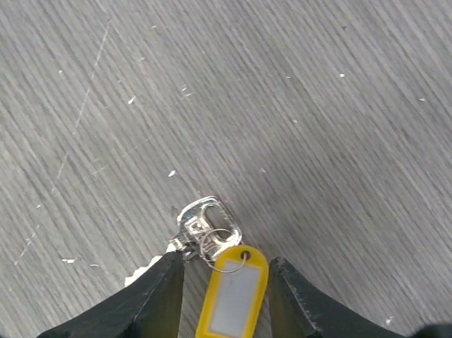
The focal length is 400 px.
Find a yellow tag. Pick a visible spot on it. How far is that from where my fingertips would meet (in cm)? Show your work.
Where the fingertips would meet: at (223, 265), depth ≈ 14.9 cm
Yellow tag: at (237, 288), depth ≈ 15.2 cm
Ahead = object depth - fingertip depth = 15.2 - 14.9 = 0.3 cm
Right of the fingertips ≈ 0.5 cm
Down from the fingertips ≈ 0.9 cm
Total distance = √(ahead² + right² + down²) = √(0.3² + 0.5² + 0.9²) = 1.1 cm
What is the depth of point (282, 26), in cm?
15.9
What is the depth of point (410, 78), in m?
0.16
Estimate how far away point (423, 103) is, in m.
0.16
